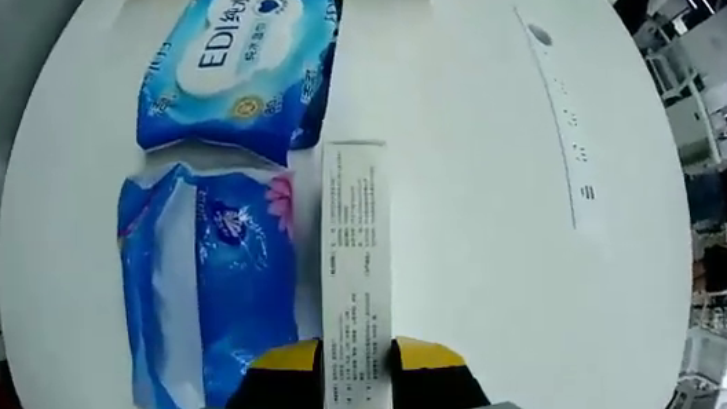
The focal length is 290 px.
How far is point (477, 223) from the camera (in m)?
0.195
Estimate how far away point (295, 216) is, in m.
0.171
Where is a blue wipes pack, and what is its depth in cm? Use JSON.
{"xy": [205, 240], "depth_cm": 10.5}
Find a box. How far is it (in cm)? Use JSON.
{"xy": [354, 212], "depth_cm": 11.6}
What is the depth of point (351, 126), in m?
0.189
